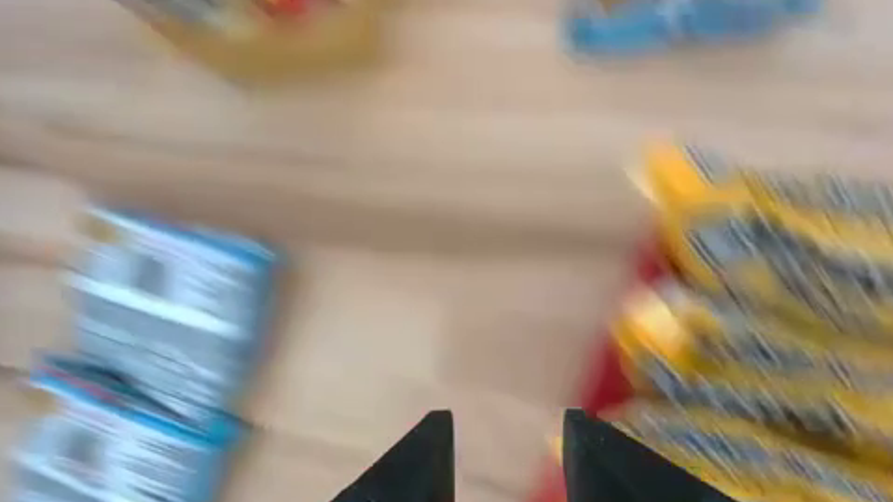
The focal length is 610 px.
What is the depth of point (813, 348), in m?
0.207
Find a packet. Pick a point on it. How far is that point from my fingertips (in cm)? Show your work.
Where the fingertips would meet: pixel (515, 432), depth: about 10.9 cm
Packet: pixel (879, 407), depth: about 19.5 cm
Forward = object depth - fingertip depth = 19.5 - 10.9 = 8.6 cm
Right of the fingertips: about 12.7 cm
Down from the fingertips: about 0.7 cm
Straight-line distance = sqrt(forward^2 + right^2 + down^2) = sqrt(8.6^2 + 12.7^2 + 0.7^2) = 15.4 cm
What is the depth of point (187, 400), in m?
0.345
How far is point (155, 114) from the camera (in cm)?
39.6
